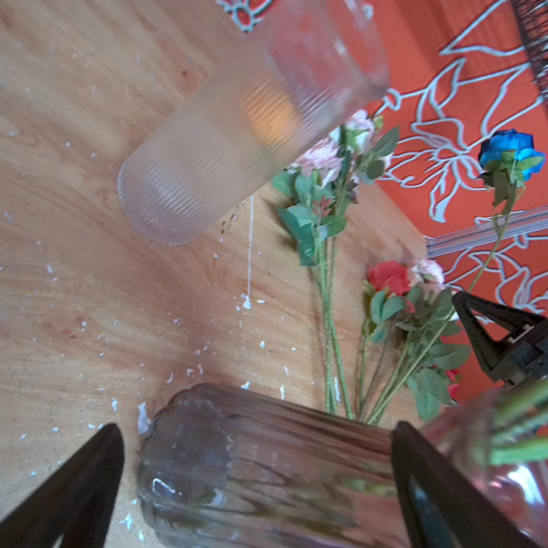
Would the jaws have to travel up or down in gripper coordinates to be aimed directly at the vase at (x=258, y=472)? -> down
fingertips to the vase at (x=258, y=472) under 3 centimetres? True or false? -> false
